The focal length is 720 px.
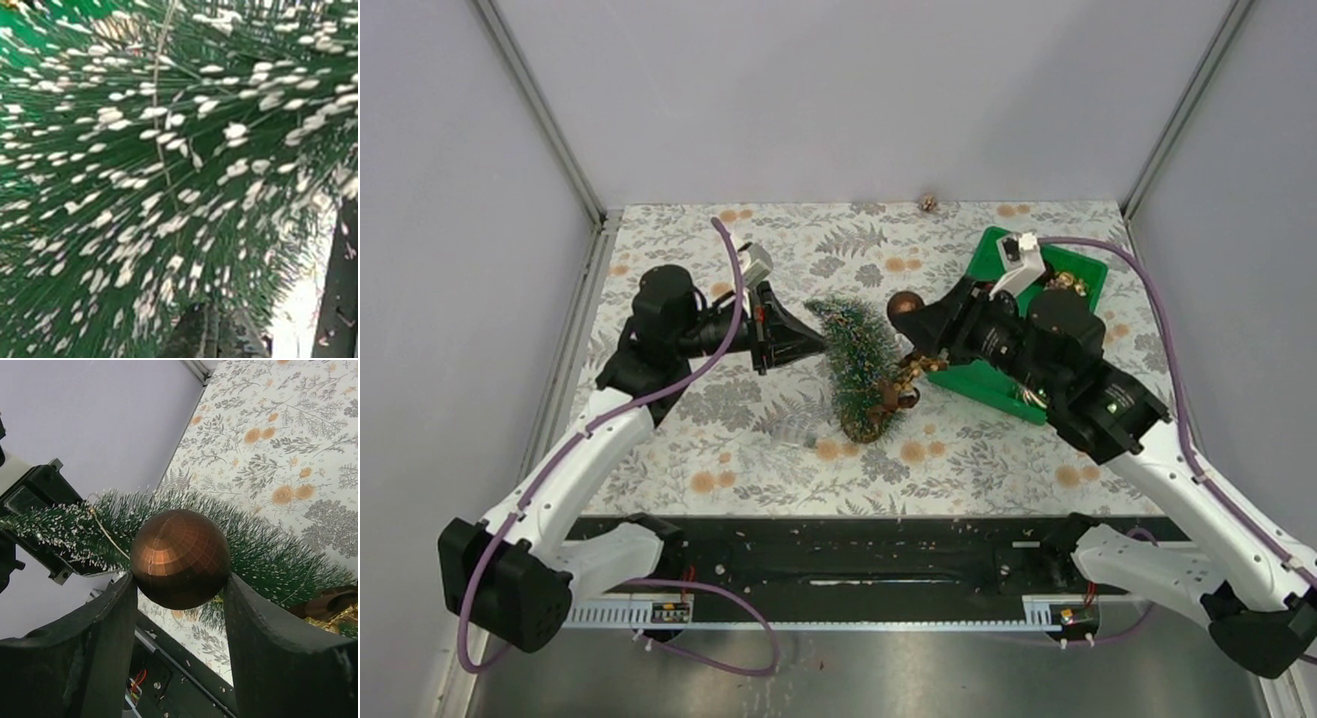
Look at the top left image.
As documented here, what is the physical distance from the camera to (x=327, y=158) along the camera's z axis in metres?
0.132

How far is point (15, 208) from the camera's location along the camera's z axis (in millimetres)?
168

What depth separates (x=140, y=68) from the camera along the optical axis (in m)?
0.144

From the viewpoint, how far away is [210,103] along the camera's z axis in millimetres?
135

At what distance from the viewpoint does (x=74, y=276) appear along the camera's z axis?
0.546ft

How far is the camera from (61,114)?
0.157m

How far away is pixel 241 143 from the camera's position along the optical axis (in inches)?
5.35

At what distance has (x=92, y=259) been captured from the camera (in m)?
0.163

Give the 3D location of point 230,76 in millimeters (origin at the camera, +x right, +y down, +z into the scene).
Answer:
(10, -19, 133)

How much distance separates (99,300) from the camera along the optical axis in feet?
0.547

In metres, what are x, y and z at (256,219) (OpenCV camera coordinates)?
(0.016, 0.008, 0.146)

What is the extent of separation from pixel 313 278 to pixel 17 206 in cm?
41.0

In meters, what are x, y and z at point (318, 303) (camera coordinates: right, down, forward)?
(0.106, 0.095, 0.532)
